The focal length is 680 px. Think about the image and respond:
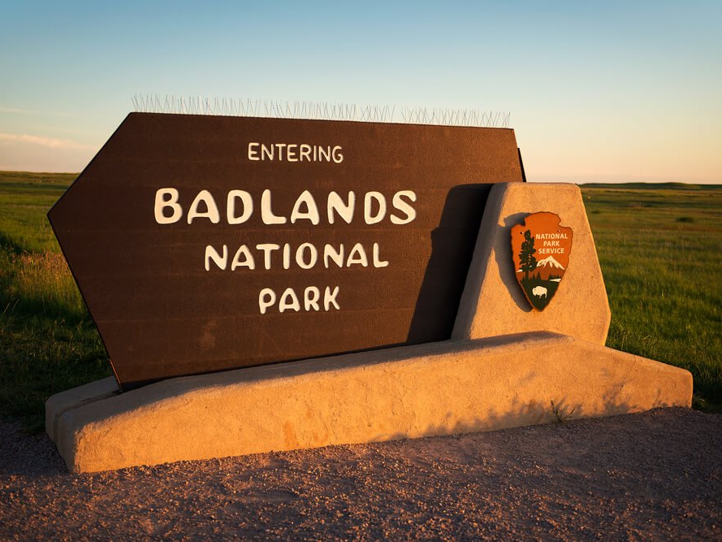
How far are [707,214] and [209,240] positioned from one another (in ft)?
138

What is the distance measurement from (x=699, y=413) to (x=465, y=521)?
128 inches

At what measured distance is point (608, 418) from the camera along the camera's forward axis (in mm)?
5751

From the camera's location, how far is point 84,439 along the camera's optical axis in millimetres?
4449

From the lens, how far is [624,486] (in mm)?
4416

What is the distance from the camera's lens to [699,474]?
15.3ft

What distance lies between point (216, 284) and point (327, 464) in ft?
5.29

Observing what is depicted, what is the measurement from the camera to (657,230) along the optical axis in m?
28.9

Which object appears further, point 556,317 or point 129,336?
point 556,317

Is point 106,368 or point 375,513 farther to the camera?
point 106,368

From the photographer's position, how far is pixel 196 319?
5196 mm

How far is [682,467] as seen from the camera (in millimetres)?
4761

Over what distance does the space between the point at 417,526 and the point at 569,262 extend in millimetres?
3176

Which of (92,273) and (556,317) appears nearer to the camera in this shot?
(92,273)

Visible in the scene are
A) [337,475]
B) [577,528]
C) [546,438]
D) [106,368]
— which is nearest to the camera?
[577,528]

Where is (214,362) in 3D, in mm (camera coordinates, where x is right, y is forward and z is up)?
(-1122, 5245, -698)

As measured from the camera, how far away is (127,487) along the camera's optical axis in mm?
4245

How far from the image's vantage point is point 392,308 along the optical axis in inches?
225

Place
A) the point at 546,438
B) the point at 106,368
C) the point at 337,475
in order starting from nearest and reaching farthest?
the point at 337,475 → the point at 546,438 → the point at 106,368

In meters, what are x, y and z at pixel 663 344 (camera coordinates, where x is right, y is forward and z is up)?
(3.78, 8.45, -0.92)

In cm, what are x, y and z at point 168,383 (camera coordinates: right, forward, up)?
(-139, 496, -82)

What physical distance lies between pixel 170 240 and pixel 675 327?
7.78 m

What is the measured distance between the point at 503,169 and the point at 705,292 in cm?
886
